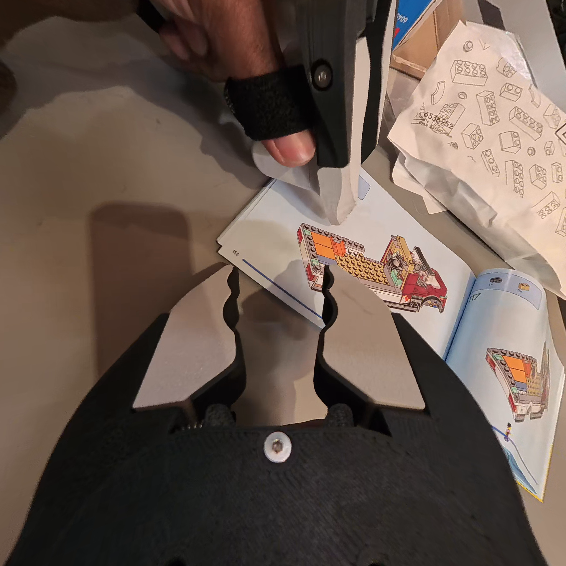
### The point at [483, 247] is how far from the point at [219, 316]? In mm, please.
Approx. 270 millimeters

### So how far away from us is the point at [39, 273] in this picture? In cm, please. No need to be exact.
Approx. 11 centimeters

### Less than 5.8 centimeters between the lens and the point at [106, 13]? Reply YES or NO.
NO

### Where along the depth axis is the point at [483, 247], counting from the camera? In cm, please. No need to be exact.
Approx. 23 centimeters

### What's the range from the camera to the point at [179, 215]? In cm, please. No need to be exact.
Approx. 14 centimeters

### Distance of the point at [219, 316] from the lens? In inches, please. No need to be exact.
Approx. 4 inches

